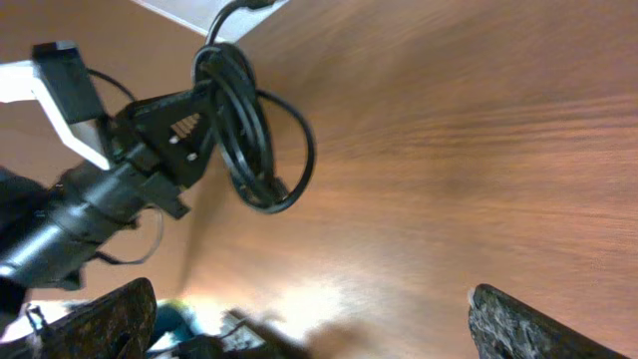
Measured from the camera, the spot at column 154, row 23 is 932 millimeters away.
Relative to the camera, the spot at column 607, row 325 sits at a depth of 248 millimeters.
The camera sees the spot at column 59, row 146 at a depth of 796 millimeters.
